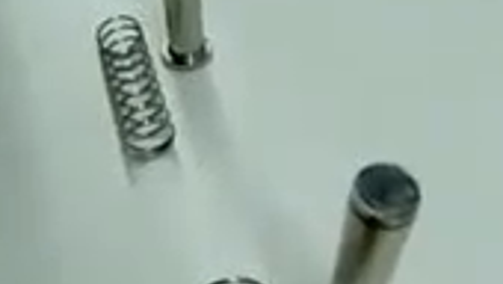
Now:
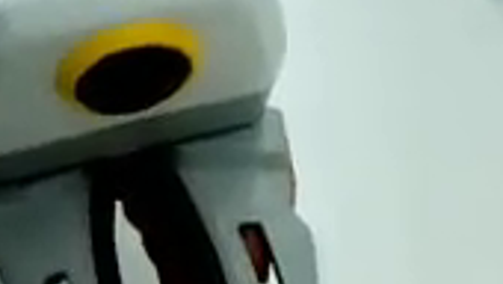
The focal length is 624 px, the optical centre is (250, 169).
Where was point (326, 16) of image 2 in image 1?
out of view
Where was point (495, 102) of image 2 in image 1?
out of view
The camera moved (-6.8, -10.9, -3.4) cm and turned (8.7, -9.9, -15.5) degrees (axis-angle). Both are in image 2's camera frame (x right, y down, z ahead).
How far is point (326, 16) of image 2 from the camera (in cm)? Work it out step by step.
Same point in image 1: out of view, so can't triangulate
Estimated depth ≈ 48.0 cm
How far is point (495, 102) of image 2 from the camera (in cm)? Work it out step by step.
Same point in image 1: out of view, so can't triangulate
Estimated depth ≈ 40.8 cm
